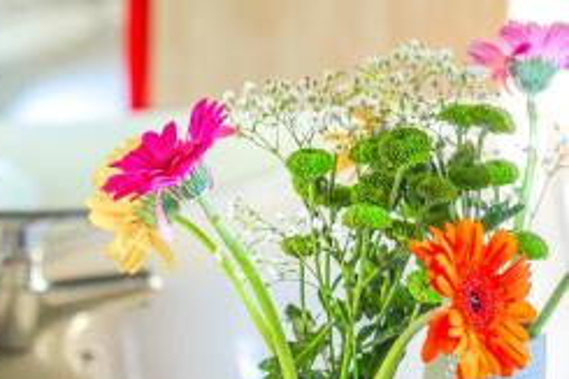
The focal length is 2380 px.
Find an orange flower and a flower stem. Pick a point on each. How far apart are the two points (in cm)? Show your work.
Orange flower: at (477, 301), depth: about 141.6 cm
Flower stem: at (263, 308), depth: about 151.8 cm
Gap in the image plane: about 11.5 cm
Depth gap = 151.8 - 141.6 = 10.2 cm
Straight-line distance = sqrt(gap in the image plane^2 + depth gap^2) = sqrt(11.5^2 + 10.2^2) = 15.4 cm
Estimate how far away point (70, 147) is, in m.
1.990
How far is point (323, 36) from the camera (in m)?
1.684
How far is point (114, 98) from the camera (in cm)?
193.2
